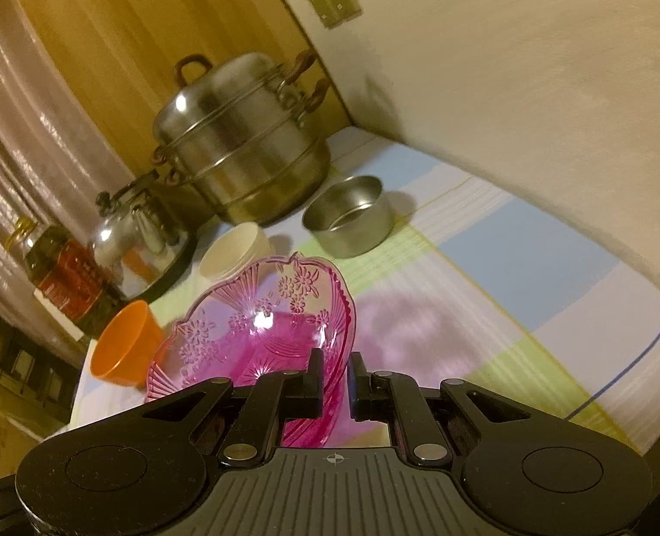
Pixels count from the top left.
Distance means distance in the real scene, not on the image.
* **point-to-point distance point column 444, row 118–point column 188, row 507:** 458 millimetres
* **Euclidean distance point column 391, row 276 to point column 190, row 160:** 377 millimetres
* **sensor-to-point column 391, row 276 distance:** 334 millimetres
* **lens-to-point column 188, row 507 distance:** 38 millimetres
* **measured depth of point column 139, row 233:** 545 millimetres
